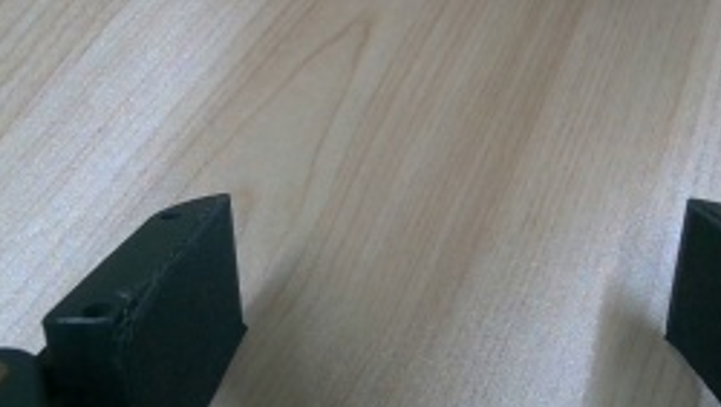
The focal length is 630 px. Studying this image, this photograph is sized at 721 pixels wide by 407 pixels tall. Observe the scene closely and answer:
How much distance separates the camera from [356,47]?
0.441 ft

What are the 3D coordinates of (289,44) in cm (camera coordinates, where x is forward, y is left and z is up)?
(13.5, 1.5, 3.3)

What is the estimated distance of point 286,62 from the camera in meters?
0.133

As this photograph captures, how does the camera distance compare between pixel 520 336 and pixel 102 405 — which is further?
pixel 520 336

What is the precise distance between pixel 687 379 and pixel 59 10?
5.69 inches

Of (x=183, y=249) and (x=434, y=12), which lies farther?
(x=434, y=12)

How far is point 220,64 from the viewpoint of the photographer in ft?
0.437

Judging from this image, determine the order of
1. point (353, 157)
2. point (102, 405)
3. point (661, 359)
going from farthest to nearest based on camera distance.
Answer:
point (353, 157), point (661, 359), point (102, 405)

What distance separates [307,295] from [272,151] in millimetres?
31

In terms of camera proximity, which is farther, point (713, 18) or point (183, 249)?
point (713, 18)

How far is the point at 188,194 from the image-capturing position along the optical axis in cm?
11.8

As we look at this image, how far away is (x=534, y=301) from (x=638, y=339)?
18mm

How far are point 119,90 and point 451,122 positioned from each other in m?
0.067

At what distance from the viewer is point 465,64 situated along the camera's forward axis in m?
0.131

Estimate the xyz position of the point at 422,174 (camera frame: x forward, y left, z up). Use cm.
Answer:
(11.8, -1.2, 0.5)

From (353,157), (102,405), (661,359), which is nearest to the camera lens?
(102,405)

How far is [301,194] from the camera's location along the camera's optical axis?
0.117 meters

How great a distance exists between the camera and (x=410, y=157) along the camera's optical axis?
0.120 m

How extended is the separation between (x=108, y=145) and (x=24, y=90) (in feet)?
0.076

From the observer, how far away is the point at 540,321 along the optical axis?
0.338 feet

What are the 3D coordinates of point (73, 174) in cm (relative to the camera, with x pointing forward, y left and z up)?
(12.1, 5.3, 0.5)

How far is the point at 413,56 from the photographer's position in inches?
5.23
